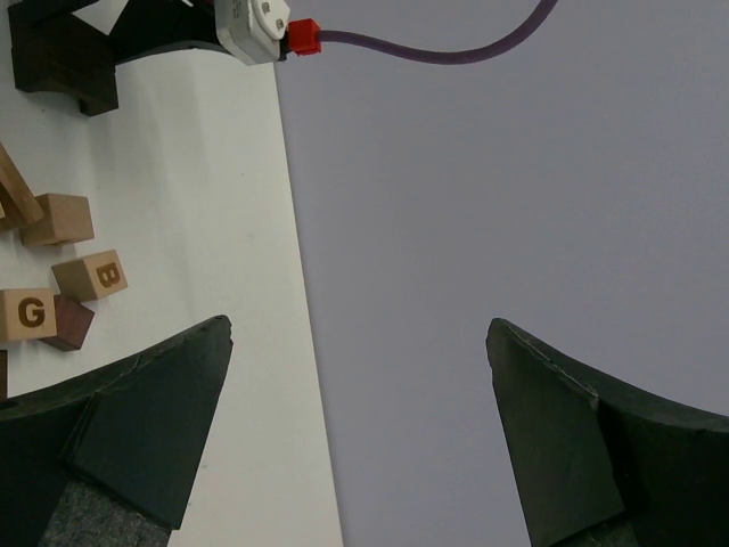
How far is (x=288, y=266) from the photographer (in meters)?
0.668

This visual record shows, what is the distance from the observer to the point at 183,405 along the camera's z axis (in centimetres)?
11.4

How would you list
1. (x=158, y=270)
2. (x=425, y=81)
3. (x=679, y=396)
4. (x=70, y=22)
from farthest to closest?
(x=425, y=81) → (x=679, y=396) → (x=158, y=270) → (x=70, y=22)

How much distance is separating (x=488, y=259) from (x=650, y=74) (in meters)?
0.310

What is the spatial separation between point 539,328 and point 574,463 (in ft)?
1.873

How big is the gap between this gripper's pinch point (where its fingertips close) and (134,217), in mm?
323

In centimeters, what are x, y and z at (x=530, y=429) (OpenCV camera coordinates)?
(3.7, 3.8, 10.7)

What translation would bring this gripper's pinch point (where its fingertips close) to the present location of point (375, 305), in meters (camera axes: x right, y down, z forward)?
(0.008, 0.035, 0.545)

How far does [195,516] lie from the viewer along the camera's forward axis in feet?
1.322

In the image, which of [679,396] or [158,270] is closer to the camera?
[158,270]

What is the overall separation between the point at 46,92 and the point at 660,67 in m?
0.657

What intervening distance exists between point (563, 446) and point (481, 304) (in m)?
0.568

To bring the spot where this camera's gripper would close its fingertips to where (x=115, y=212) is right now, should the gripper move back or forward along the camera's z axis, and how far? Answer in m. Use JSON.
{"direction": "forward", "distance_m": 0.221}

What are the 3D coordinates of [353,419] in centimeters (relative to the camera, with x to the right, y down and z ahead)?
(-3.2, 23.5, 71.0)

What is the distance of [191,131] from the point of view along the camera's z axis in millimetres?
487

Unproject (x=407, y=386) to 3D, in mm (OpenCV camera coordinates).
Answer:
(51, 176, 682)

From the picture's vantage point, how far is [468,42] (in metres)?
0.639

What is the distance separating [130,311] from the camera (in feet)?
1.211

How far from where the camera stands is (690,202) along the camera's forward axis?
1.816 ft

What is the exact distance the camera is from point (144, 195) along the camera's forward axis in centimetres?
40.5

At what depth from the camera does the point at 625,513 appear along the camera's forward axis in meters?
0.068

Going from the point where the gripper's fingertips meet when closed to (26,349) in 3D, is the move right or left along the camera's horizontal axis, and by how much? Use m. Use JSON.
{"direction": "left", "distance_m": 0.217}

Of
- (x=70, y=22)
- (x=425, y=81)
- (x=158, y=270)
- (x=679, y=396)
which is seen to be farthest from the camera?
(x=425, y=81)

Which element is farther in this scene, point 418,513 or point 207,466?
point 418,513

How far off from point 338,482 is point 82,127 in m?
0.611

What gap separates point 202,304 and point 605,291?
500mm
